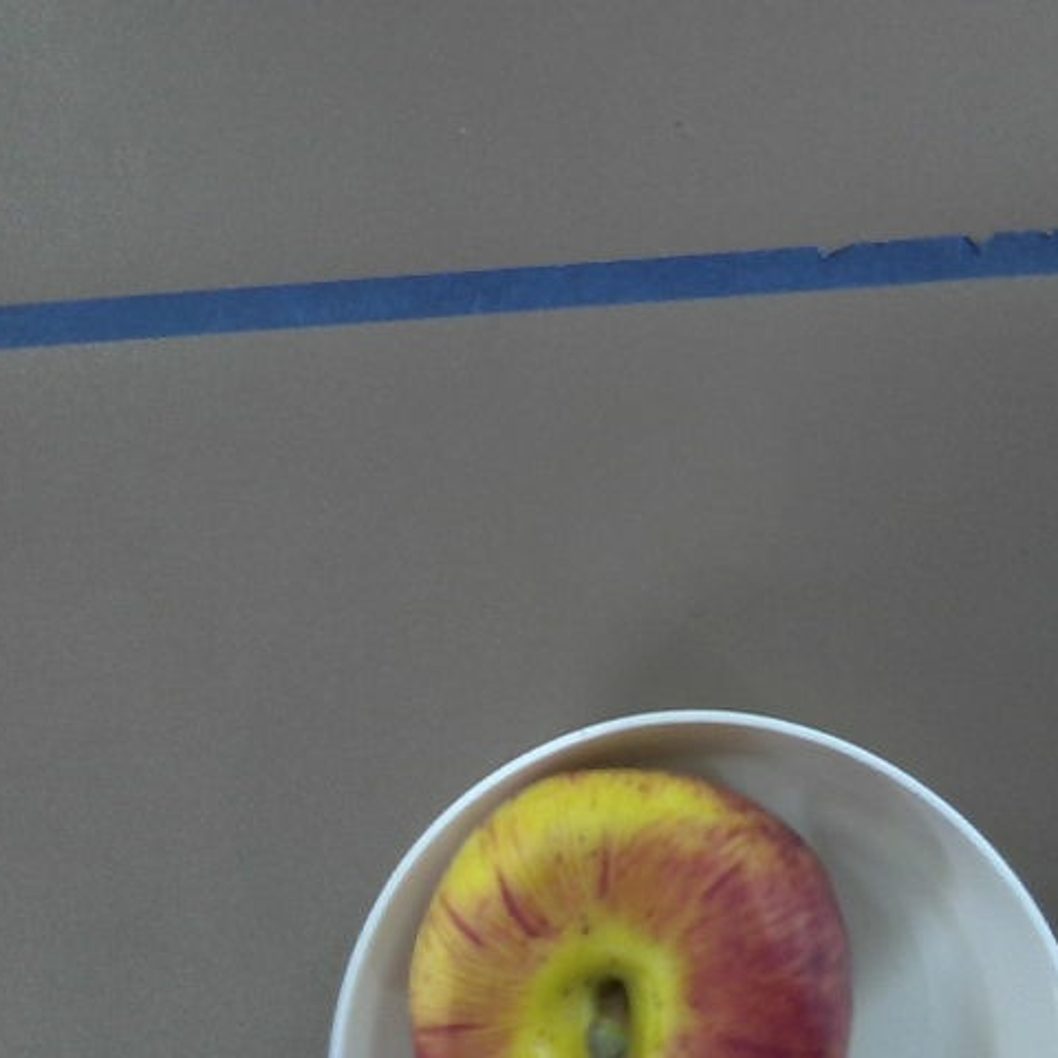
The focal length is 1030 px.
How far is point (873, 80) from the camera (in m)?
0.218
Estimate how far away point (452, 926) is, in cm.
16.0
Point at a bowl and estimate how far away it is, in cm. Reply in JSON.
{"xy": [975, 937], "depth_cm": 18.5}
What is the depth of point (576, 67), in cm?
22.2
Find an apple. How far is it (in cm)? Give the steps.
Location: (631, 929)
Edge pixels: (426, 913), (840, 913)
Size in the image = 840 − 426 = 414 px
Physical size ≈ 6.7 cm
Distance = focal length × physical size ÷ size in the image = 1030 × 6.7 ÷ 414 = 16.7 cm
